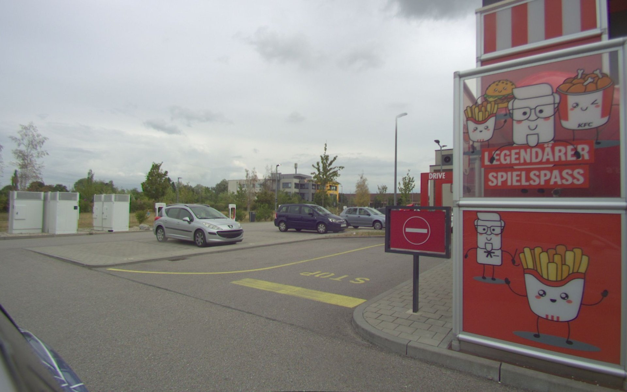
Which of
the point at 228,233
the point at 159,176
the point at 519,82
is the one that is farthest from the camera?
the point at 159,176

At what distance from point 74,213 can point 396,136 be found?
1805 cm

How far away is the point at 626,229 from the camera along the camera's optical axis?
93.3 inches

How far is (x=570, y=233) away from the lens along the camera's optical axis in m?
2.55

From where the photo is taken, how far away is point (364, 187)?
7363cm

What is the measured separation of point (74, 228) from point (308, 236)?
13187 millimetres

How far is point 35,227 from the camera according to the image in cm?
1821

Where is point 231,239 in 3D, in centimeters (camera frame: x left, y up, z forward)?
(277, -156, 1160)

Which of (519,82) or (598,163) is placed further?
(519,82)

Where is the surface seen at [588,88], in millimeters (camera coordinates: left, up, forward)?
(-2184, 808, 2541)

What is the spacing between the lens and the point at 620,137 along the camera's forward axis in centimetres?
244

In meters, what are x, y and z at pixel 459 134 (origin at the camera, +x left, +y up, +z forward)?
(-1.41, 0.54, 3.04)

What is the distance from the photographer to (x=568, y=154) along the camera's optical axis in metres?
2.60

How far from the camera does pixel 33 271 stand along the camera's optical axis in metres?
7.25

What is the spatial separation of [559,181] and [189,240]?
11.5 meters

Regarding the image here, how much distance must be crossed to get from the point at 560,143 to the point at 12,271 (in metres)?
9.97

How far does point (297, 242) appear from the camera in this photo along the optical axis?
13.4m

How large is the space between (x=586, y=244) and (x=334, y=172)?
18707mm

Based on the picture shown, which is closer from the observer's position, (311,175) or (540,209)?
(540,209)

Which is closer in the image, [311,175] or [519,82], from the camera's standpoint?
[519,82]

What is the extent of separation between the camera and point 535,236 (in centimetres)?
267

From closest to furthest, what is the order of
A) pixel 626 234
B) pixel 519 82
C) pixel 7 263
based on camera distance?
1. pixel 626 234
2. pixel 519 82
3. pixel 7 263

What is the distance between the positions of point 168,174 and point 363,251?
29226 millimetres
